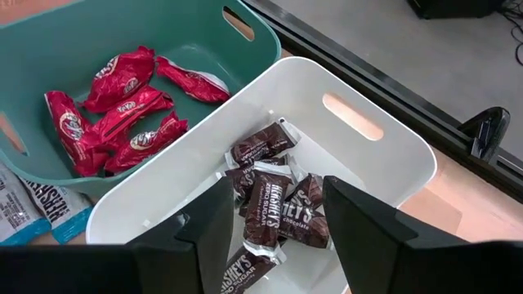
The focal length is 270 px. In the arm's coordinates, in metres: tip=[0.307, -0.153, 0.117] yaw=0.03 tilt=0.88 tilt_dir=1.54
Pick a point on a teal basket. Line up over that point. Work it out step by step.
Teal basket: pixel (60, 44)
Spot straight below the gripper: (265, 235)
Offset right in the picture ≈ -0.175 m
Offset up in the picture ≈ 0.145 m
Picture right, in the arm's axes = (cos(yaw), sin(yaw)) = (cos(0.03), sin(0.03)) = (1.000, 0.030)
Picture up, in the arm's axes = (-sin(yaw), cos(yaw)) = (-0.030, 1.000)
Move = offset right * picture right + offset up * picture up = -0.175 * (1.000, 0.030) + 0.145 * (-0.030, 1.000) = (-0.179, 0.140) m
Goal = tip + move = (0.307, -0.153) + (-0.179, 0.140) = (0.128, -0.013) m
Distance to move = sqrt((-0.179)^2 + 0.140^2) = 0.227 m
Already lined up (within 0.02 m)? 0.227 >= 0.02, so no
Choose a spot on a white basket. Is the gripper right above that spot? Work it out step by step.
White basket: pixel (387, 166)
Spot straight below the gripper: (265, 235)
Offset right in the picture ≈ 0.096 m
Offset up in the picture ≈ 0.052 m
Picture right, in the arm's axes = (cos(yaw), sin(yaw)) = (cos(0.03), sin(0.03)) = (1.000, 0.030)
Picture up, in the arm's axes = (-sin(yaw), cos(yaw)) = (-0.030, 1.000)
Move = offset right * picture right + offset up * picture up = 0.096 * (1.000, 0.030) + 0.052 * (-0.030, 1.000) = (0.094, 0.055) m
Goal = tip + move = (0.307, -0.153) + (0.094, 0.055) = (0.401, -0.098) m
Distance to move = sqrt(0.094^2 + 0.055^2) = 0.109 m
Lined up (within 0.02 m)? 0.109 >= 0.02, so no
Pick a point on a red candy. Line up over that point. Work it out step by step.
Red candy: pixel (200, 84)
Spot straight below the gripper: (265, 235)
Offset right in the picture ≈ -0.062 m
Offset up in the picture ≈ 0.142 m
Picture right, in the arm's axes = (cos(yaw), sin(yaw)) = (cos(0.03), sin(0.03)) = (1.000, 0.030)
Picture up, in the arm's axes = (-sin(yaw), cos(yaw)) = (-0.030, 1.000)
Move = offset right * picture right + offset up * picture up = -0.062 * (1.000, 0.030) + 0.142 * (-0.030, 1.000) = (-0.066, 0.140) m
Goal = tip + move = (0.307, -0.153) + (-0.066, 0.140) = (0.241, -0.013) m
Distance to move = sqrt((-0.066)^2 + 0.140^2) = 0.155 m
Already lined up (within 0.02 m)? 0.155 >= 0.02, so no
